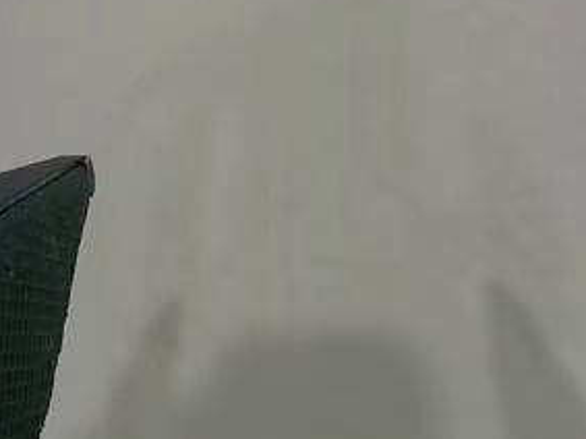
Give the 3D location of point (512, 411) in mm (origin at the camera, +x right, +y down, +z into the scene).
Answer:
(46, 40, 173)

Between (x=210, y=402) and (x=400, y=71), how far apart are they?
109 mm

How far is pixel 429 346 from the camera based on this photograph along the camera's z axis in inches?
7.48

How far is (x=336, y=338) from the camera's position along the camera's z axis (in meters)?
0.203

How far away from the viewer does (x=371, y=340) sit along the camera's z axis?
198 mm

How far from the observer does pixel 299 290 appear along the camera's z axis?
0.216 metres

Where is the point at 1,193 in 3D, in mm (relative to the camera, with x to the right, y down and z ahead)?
(-30, -3, 84)

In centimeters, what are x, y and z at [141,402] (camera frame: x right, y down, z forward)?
(-3.9, 4.7, 21.8)

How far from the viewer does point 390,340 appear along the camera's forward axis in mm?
196

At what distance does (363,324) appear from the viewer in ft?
0.662

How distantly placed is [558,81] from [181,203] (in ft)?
0.381

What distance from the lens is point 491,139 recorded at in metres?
0.213

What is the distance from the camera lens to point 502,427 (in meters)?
0.172

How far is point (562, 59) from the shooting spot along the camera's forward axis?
21.6cm
